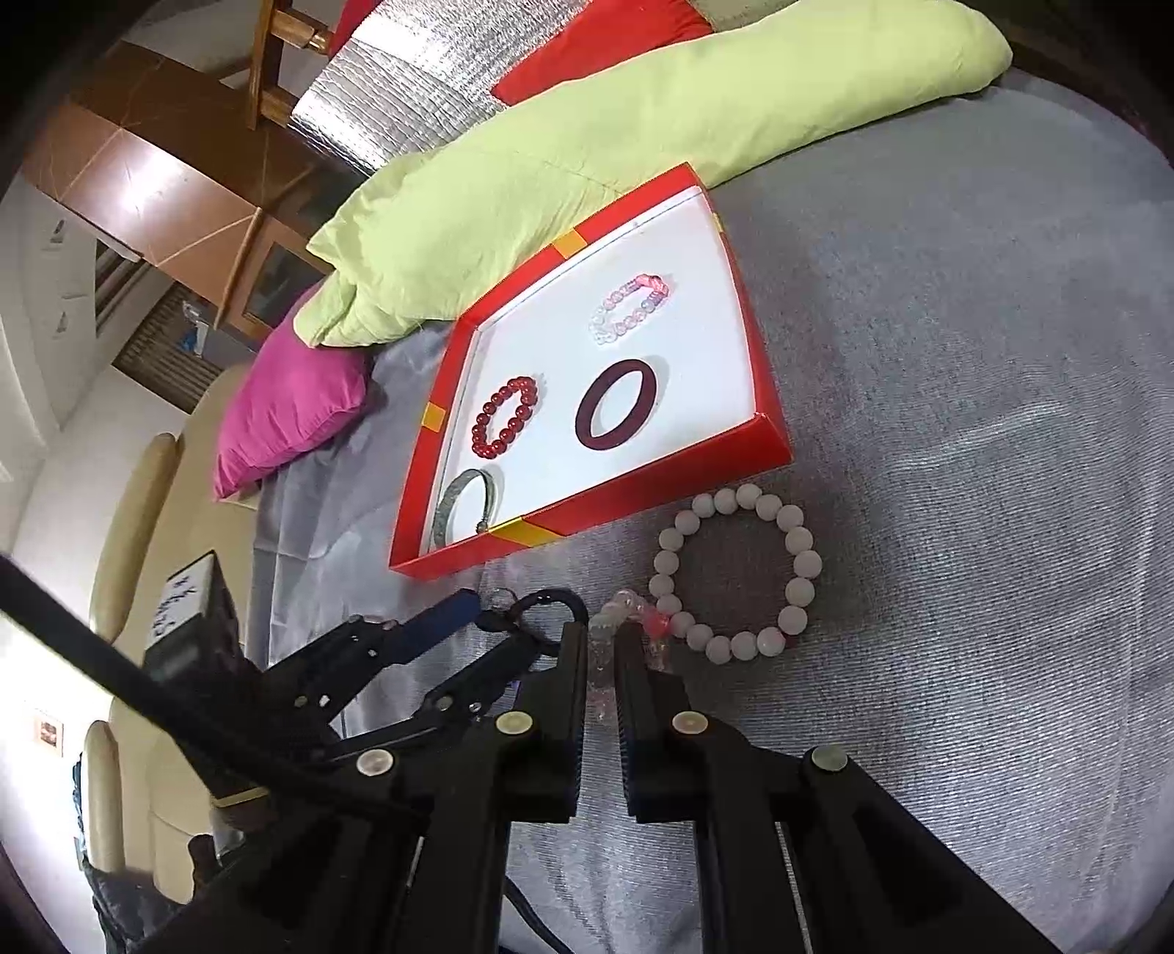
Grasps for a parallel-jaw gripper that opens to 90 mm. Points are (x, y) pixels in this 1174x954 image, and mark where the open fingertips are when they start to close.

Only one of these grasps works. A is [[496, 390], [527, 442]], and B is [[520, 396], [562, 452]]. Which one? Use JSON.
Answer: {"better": "A", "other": "finger_hits_object"}

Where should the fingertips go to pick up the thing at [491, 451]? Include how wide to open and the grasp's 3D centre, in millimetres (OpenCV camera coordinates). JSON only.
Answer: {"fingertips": [[468, 462], [543, 367]], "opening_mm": 87, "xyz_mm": [-63, -72, 306]}

